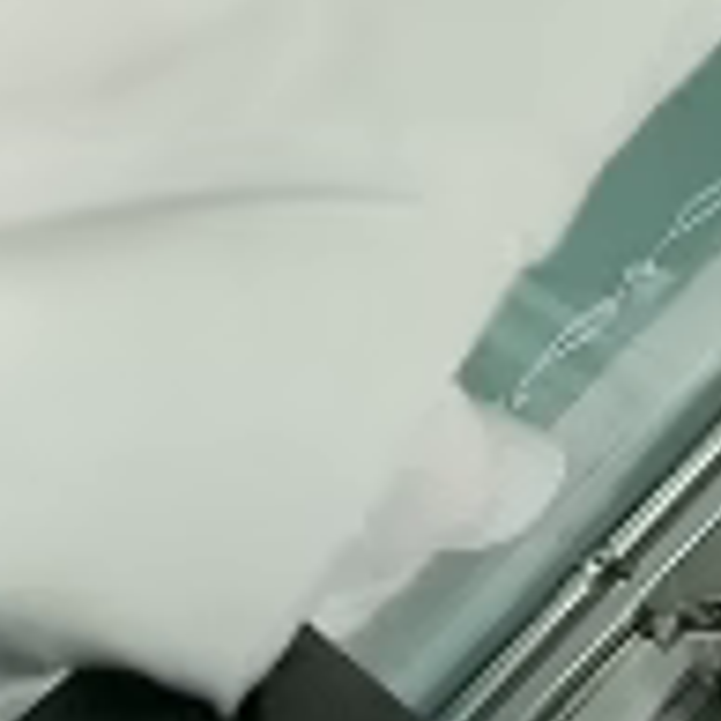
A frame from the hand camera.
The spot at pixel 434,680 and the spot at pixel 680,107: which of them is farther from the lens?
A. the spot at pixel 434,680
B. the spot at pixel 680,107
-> A
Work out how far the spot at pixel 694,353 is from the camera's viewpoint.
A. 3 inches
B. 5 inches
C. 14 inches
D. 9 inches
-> C
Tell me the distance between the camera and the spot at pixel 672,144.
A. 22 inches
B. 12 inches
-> B
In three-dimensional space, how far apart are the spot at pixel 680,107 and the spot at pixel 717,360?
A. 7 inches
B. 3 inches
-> B
